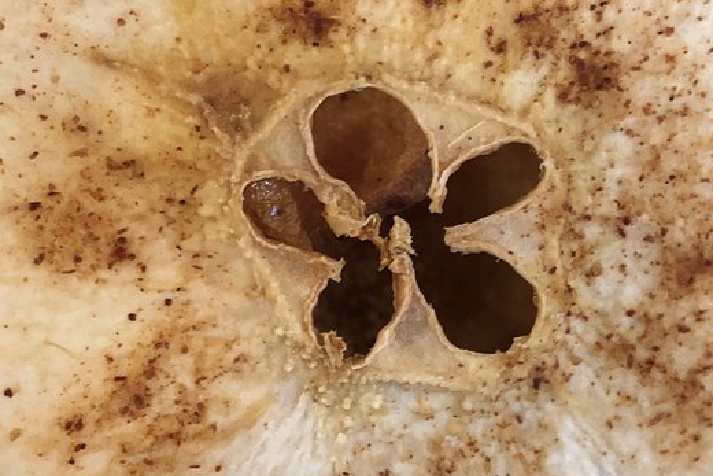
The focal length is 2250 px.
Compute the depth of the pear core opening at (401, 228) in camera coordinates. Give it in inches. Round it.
It's roughly 5 in from the lens.

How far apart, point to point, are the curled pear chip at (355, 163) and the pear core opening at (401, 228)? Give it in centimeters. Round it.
1 cm

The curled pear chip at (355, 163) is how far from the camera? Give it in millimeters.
That's 134 mm.

